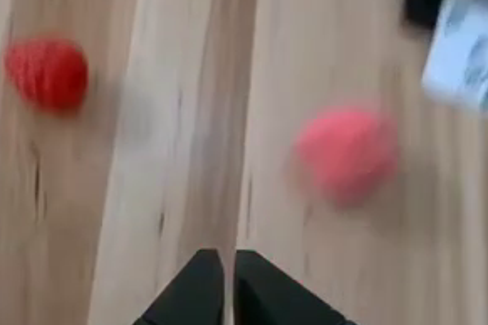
> Width across the ribbed red berry, please.
25 millimetres
> Camera distance of the white tag?
205 millimetres
> Depth to the ribbed red berry, please.
169 millimetres
